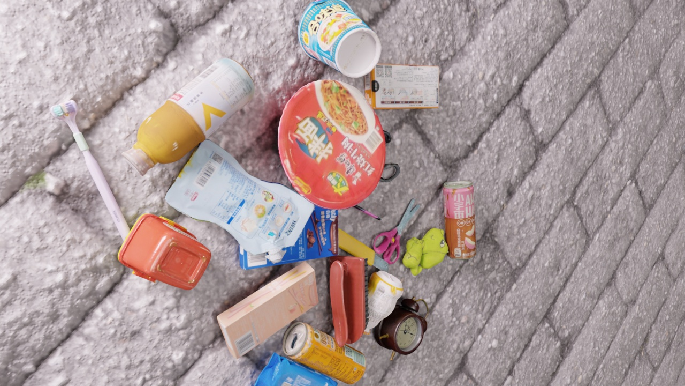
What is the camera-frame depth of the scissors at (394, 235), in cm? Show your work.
Opposite edges: (420, 205), (375, 251)
Physical size across the line of sight ≈ 11.8 cm
Apparent size = √((420 - 375)² + (251 - 205)²) = 64 px
Focal length ≈ 490 px
Distance = focal length · physical size / apparent size = 490 · 11.8 / 64 = 90.3 cm
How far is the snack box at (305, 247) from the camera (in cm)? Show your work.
Opposite edges: (238, 246), (338, 231)
Physical size across the line of sight ≈ 15.6 cm
Apparent size = √((338 - 238)² + (246 - 231)²) = 101 px
Distance = focal length · physical size / apparent size = 490 · 15.6 / 101 = 75.7 cm
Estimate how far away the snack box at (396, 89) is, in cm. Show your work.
Opposite edges: (364, 86), (439, 86)
Physical size across the line of sight ≈ 13.0 cm
Apparent size = 439 - 364 = 75 px
Distance = focal length · physical size / apparent size = 490 · 13.0 / 75 = 84.9 cm
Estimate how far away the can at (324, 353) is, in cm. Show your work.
Opposite edges: (284, 334), (363, 373)
Physical size across the line of sight ≈ 14.6 cm
Apparent size = √((363 - 284)² + (373 - 334)²) = 88 px
Distance = focal length · physical size / apparent size = 490 · 14.6 / 88 = 81.3 cm
